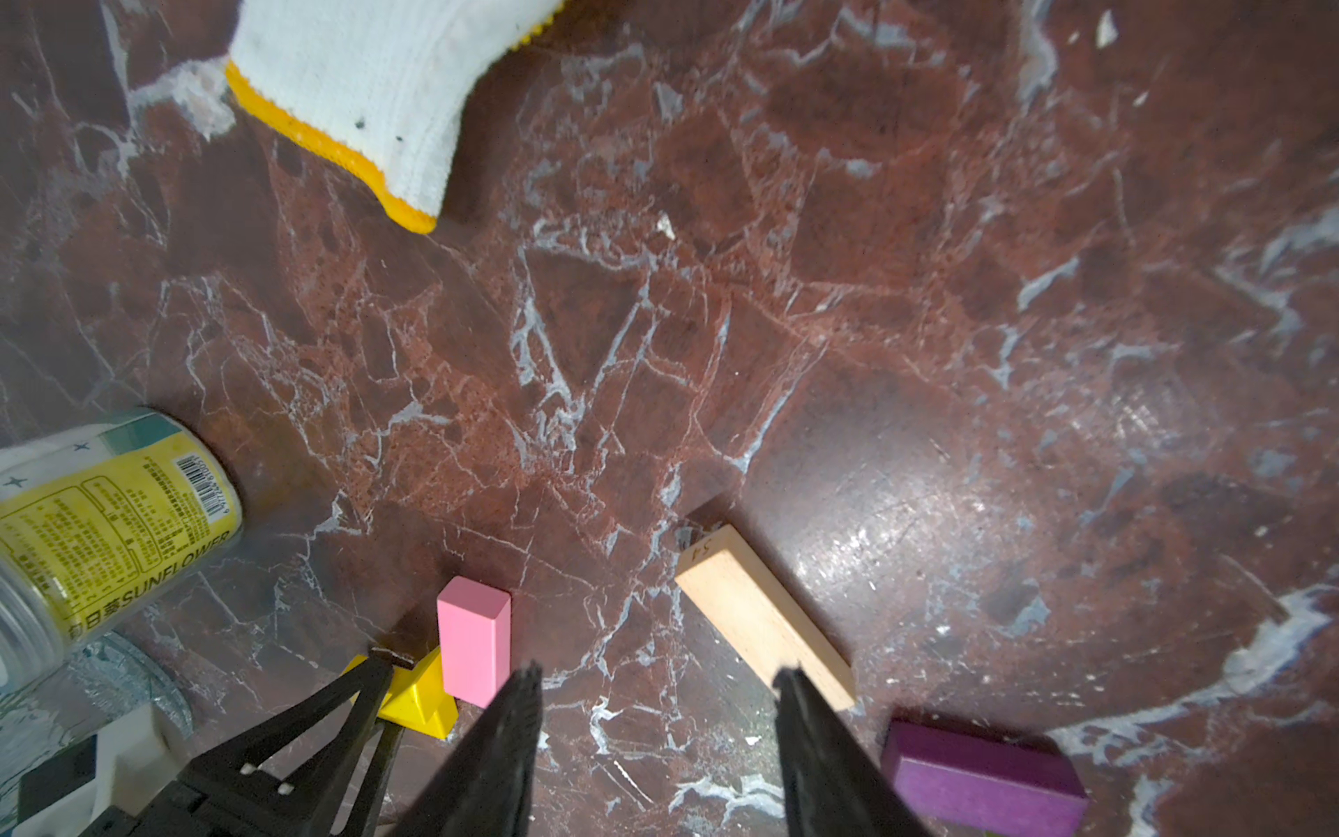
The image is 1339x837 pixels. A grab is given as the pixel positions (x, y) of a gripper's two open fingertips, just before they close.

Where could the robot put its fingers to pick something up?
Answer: [[718, 639], [821, 591]]

